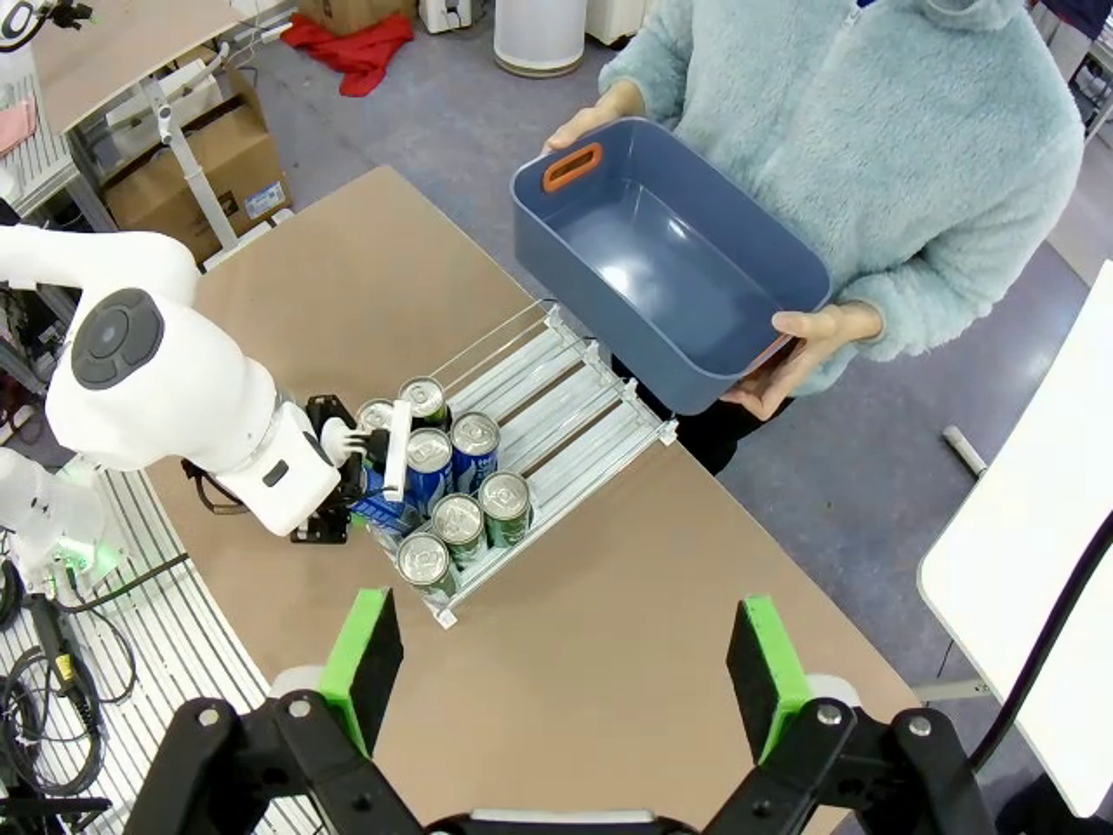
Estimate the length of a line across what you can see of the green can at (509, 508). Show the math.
True size: about 4.8 cm
Endpoints: (483, 512), (532, 506)
Apparent size = sqrt((532 - 483)^2 + (512 - 506)^2) = 49 px
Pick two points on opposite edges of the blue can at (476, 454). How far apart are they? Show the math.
True size: about 4.7 cm
Endpoints: (453, 454), (496, 454)
Apparent size = 496 - 453 = 43 px
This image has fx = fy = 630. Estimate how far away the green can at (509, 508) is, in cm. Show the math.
Distance = focal length * true size / apparent size = 630 * 4.8 / 49 = 61.7 cm
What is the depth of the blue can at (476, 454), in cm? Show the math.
Distance = focal length * true size / apparent size = 630 * 4.7 / 43 = 68.9 cm
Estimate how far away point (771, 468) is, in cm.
179.4
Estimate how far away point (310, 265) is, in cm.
89.8
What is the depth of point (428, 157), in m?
2.15
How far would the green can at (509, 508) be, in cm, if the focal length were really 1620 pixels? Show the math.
Distance = focal length * true size / apparent size = 1620 * 4.8 / 49 = 158.7 cm
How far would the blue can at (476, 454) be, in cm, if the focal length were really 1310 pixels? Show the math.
Distance = focal length * true size / apparent size = 1310 * 4.7 / 43 = 143.2 cm
